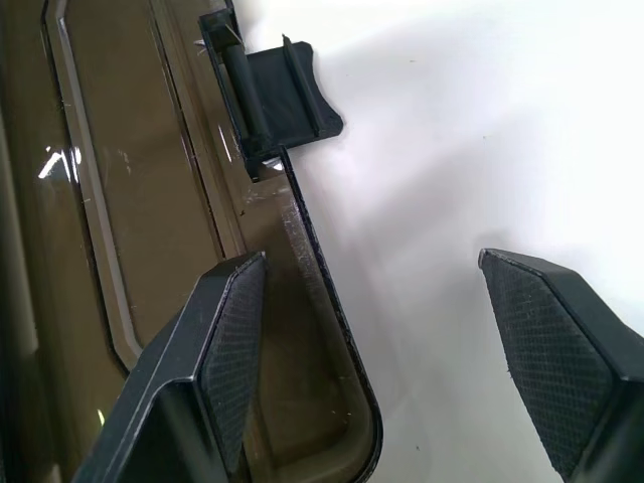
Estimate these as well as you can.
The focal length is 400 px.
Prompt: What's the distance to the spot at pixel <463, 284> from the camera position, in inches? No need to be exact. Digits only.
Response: 4

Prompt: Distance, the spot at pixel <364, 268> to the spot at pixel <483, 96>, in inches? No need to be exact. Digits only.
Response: 3

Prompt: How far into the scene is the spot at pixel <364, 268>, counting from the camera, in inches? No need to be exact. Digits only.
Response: 4

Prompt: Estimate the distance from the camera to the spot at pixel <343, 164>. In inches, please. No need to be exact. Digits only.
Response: 5

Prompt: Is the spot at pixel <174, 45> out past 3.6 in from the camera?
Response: yes

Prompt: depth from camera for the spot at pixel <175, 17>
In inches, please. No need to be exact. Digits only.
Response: 5

